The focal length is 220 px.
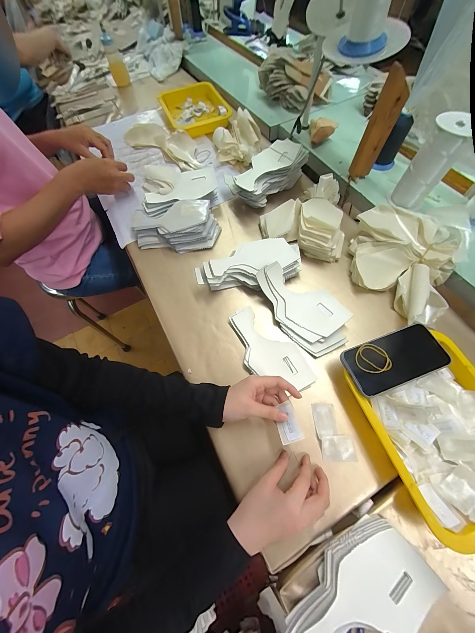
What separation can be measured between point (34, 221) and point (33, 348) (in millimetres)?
382

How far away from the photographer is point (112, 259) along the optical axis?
2.304 ft

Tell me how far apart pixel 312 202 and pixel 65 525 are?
65.8cm

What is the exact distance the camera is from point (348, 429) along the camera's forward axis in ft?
1.197

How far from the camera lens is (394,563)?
27.9cm

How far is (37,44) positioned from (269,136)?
1183mm

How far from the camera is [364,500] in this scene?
32.8 cm

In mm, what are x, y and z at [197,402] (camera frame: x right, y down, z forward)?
(-62, 135, 346)

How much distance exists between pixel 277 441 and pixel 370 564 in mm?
170

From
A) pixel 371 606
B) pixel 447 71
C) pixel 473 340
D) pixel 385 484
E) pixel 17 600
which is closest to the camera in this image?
pixel 17 600

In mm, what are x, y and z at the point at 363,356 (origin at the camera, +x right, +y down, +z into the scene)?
(207, 66, 364)

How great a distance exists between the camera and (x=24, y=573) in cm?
18.2

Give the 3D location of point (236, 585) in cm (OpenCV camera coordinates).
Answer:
(-0.2, 64.7, 53.3)

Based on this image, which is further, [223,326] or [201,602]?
[223,326]

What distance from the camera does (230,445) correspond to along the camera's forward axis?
36.2cm

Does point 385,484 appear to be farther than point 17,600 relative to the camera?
Yes

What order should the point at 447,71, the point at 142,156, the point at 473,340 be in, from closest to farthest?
the point at 473,340, the point at 447,71, the point at 142,156

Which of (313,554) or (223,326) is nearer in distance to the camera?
(313,554)

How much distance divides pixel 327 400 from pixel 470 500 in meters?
0.199

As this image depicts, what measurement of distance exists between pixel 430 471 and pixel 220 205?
671 mm

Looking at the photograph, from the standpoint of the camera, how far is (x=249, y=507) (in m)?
0.296

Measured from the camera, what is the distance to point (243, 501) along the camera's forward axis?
1.011 feet

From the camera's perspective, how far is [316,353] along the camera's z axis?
1.363 ft
